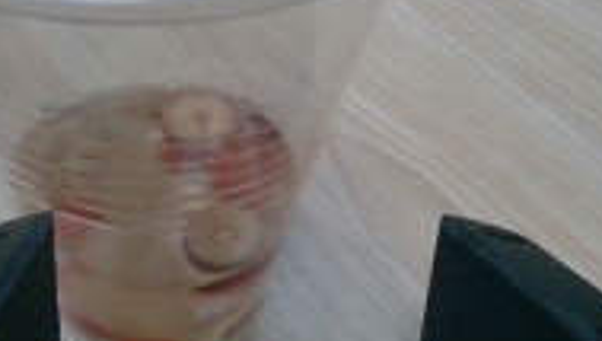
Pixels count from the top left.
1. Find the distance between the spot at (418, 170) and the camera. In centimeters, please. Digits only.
17.7
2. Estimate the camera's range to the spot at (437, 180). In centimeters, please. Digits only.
17.6
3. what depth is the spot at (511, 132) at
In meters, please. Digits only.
0.190
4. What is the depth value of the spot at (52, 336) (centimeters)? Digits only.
8.8
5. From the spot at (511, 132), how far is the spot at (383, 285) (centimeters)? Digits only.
6.1
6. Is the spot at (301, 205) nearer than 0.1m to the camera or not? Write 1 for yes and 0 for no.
0
